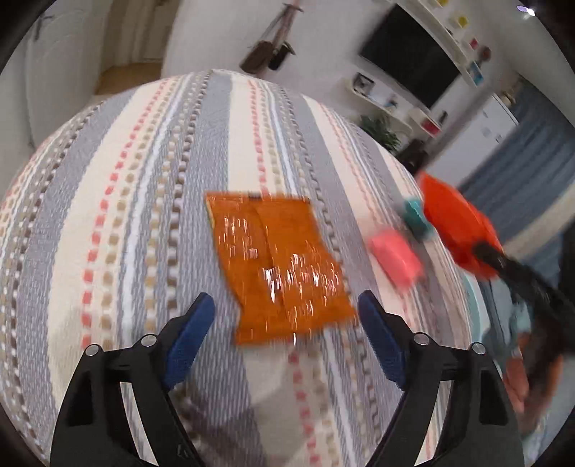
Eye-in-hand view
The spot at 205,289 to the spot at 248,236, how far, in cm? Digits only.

4.7

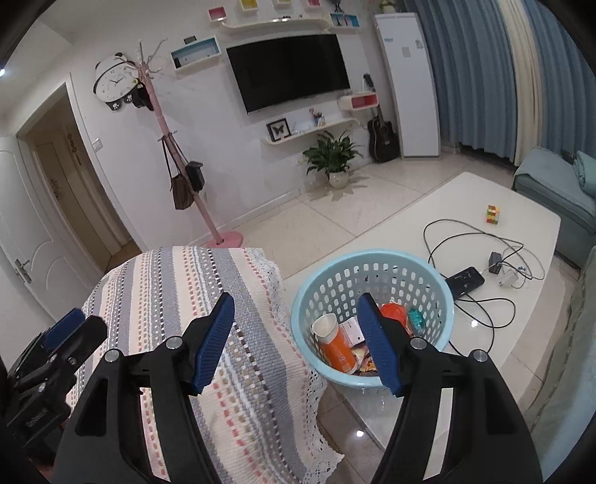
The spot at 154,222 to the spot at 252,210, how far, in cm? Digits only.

89.5

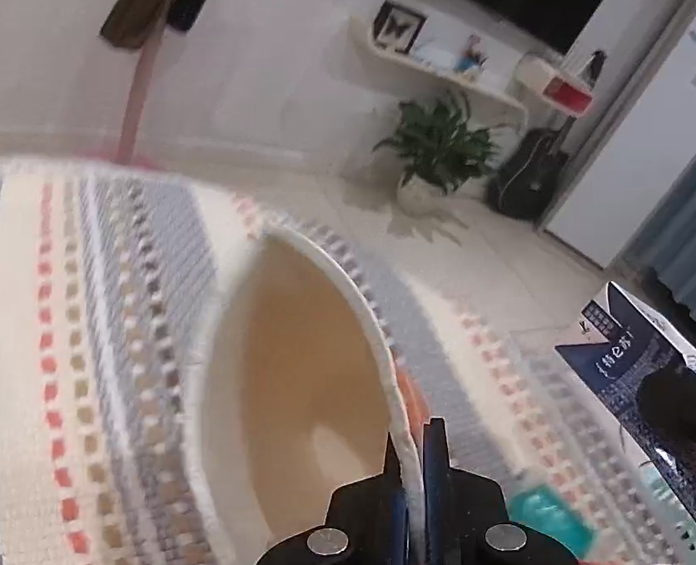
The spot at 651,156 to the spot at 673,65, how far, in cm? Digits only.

50.4

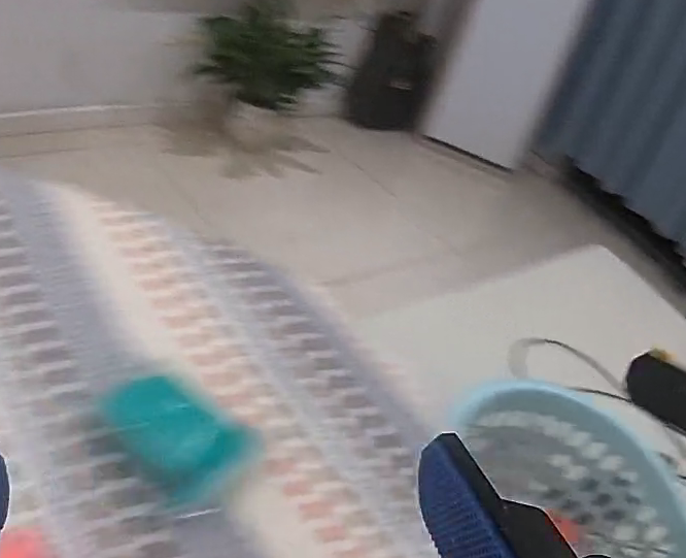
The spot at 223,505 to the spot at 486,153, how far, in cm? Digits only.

268.6

